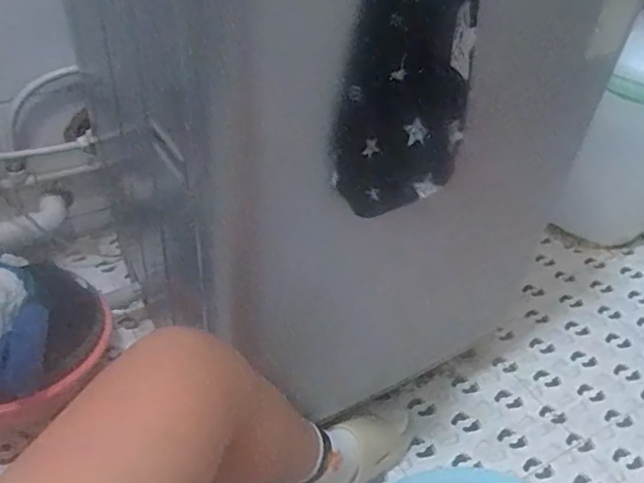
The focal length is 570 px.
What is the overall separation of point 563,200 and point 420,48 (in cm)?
101.4

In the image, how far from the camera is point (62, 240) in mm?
1229

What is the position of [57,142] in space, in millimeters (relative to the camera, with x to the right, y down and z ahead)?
(-522, -195, 1102)

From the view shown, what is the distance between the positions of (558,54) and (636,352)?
2.391ft

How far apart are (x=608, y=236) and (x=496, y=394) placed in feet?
1.804

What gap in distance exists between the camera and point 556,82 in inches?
25.99

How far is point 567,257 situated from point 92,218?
106.7 cm

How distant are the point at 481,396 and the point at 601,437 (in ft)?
0.660

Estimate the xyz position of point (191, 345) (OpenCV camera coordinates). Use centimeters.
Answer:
(-11.1, 8.8, 47.7)

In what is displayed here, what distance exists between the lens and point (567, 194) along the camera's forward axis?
1341 millimetres

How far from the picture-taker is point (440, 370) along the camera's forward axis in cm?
105.2

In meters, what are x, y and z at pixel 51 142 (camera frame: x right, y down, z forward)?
(-0.528, -0.193, 1.090)

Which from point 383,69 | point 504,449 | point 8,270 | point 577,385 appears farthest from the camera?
point 577,385

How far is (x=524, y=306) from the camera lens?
3.907 feet

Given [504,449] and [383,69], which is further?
[504,449]

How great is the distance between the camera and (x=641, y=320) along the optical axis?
1181 mm

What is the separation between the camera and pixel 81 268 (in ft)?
4.024

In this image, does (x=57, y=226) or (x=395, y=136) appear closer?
(x=395, y=136)

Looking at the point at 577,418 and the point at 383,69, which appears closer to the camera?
the point at 383,69

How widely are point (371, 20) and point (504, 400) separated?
0.792 metres

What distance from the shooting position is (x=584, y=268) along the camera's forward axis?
128.2 centimetres

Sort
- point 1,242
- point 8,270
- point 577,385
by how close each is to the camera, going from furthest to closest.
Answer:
point 1,242 → point 577,385 → point 8,270

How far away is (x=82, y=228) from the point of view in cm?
123.8
